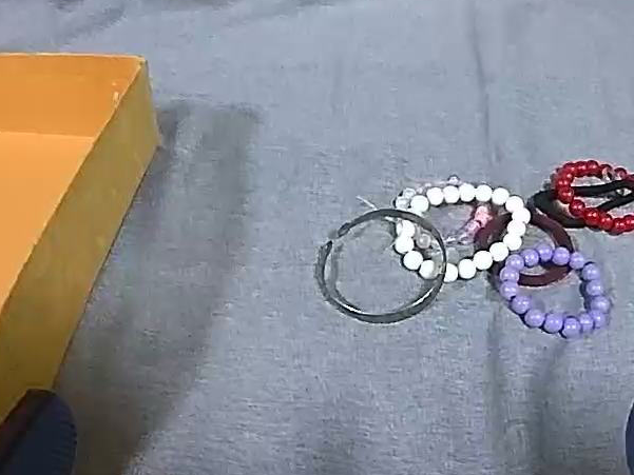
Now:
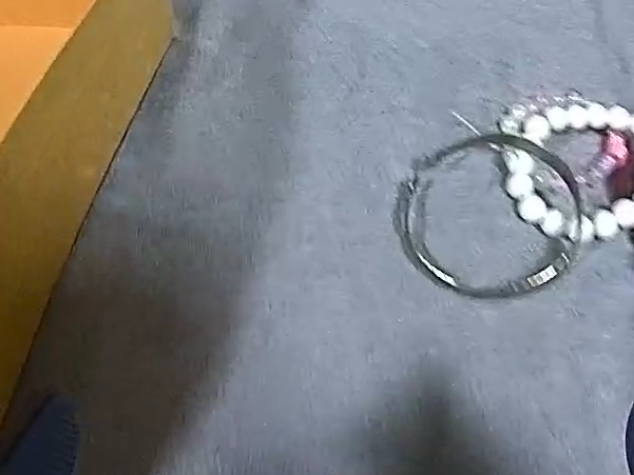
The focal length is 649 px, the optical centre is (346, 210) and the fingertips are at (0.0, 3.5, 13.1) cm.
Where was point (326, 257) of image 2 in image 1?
[267, 301]
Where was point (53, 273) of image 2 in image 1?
[72, 321]
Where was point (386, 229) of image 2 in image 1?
[309, 279]
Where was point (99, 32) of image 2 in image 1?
[108, 149]
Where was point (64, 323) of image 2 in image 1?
[77, 358]
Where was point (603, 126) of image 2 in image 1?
[472, 200]
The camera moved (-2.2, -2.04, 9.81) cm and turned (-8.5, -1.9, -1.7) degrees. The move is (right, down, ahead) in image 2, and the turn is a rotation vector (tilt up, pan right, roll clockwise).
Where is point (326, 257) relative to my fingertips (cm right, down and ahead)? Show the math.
Match in image 1: (267, 301)
Lens distortion: small
With the camera's turn undone = (267, 301) rotated by (8.5, 1.9, 1.7) degrees = (288, 202)
Shift in y = 202 − 257 = -55 px
Pixels from centre = 202 − 210 = -8 px
Depth = (focal length × move down − pixels from centre × move ahead) ÷ shift = (649 × (-2.04) − (-8) × 9.81) ÷ (-55) = (-1323.96 − (-78.48)) ÷ (-55) = -1245.48 ÷ (-55) = 22.6 cm
Right of the camera = (x − centre x) × depth ÷ focal length = (326 − 346) × 22.6 ÷ 649 = -0.7 cm
Down from the camera = (y − centre y) × depth ÷ focal length = (257 − 210) × 22.6 ÷ 649 = 1.6 cm
From the fingertips = (right, down, depth) − fingertips = (-0.7, 1.6, 22.6) − (0.0, 3.5, 13.1) = (-0.7, -1.9, 9.5) cm
Between the fingers? no
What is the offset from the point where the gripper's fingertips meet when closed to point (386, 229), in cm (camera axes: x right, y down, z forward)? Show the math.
Match in image 1: (309, 279)
Lens distortion: small
With the camera's turn undone = (309, 279) rotated by (8.5, 1.9, 1.7) degrees = (330, 182)
Shift in x = 330 − 386 = -56 px
Pixels from centre = 330 − 346 = -16 px
Depth = (focal length × move right − pixels from centre × move ahead) ÷ shift = (649 × (-2.2) − (-16) × 9.81) ÷ (-56) = (-1427.8 − (-156.96)) ÷ (-56) = -1270.84 ÷ (-56) = 22.7 cm
Right of the camera = (x − centre x) × depth ÷ focal length = (386 − 346) × 22.7 ÷ 649 = 1.4 cm
Down from the camera = (y − centre y) × depth ÷ focal length = (229 − 210) × 22.7 ÷ 649 = 0.7 cm
From the fingertips = (right, down, depth) − fingertips = (1.4, 0.7, 22.7) − (0.0, 3.5, 13.1) = (1.4, -2.8, 9.6) cm
Between the fingers? no
